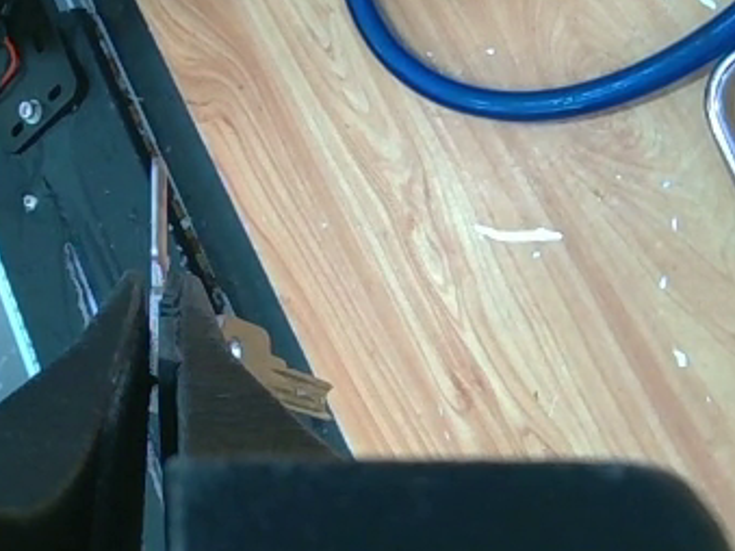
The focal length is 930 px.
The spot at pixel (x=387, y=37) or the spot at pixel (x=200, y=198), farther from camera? the spot at pixel (x=200, y=198)
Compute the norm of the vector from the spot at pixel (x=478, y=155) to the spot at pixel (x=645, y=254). around 0.073 metres
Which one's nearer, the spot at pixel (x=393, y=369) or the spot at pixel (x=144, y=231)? the spot at pixel (x=393, y=369)
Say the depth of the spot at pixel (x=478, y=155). around 0.385 metres
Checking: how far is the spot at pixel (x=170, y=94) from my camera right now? around 0.470 metres
